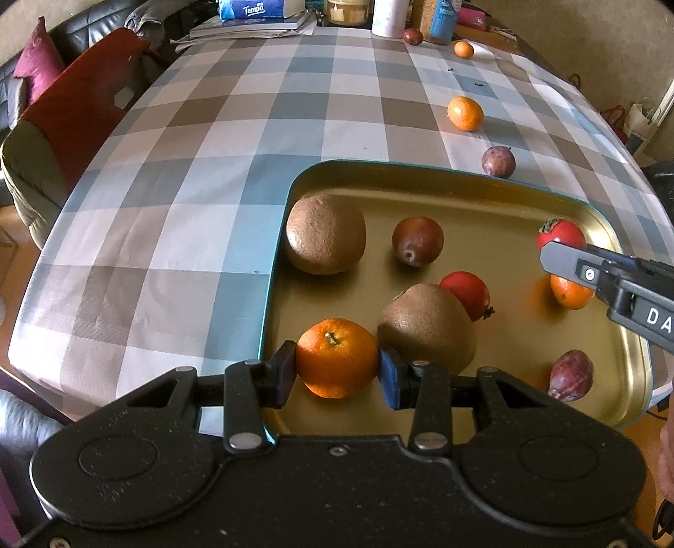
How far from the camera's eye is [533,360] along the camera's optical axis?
7.67 inches

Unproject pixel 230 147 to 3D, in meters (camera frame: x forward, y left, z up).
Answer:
(0.286, 0.110, 0.128)

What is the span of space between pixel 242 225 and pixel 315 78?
0.868ft

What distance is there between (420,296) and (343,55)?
0.44 meters

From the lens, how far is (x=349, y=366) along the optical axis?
5.16 inches

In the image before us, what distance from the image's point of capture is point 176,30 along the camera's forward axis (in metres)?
0.57

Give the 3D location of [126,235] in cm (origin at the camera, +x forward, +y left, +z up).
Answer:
(22.9, 18.7, 3.5)

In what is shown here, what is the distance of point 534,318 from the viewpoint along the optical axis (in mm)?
211

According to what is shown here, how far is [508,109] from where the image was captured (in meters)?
0.37

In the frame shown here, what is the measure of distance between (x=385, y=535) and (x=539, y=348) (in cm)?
21.9

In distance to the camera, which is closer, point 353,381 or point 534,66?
point 353,381

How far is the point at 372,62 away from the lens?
1.331 feet

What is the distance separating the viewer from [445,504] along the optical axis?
0.04 m

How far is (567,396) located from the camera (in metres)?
0.16

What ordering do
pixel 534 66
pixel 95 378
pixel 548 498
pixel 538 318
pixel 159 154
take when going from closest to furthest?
pixel 548 498 → pixel 95 378 → pixel 538 318 → pixel 159 154 → pixel 534 66

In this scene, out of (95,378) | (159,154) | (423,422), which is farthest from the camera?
(159,154)

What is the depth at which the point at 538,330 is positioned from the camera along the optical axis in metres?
0.21

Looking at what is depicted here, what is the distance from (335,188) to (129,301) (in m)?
0.19

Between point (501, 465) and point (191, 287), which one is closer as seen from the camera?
point (501, 465)

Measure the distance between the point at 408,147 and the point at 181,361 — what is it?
281mm

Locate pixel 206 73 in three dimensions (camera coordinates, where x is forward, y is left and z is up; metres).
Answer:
(0.379, 0.205, 0.310)

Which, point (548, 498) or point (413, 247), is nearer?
point (548, 498)

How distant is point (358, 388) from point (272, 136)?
26.2cm
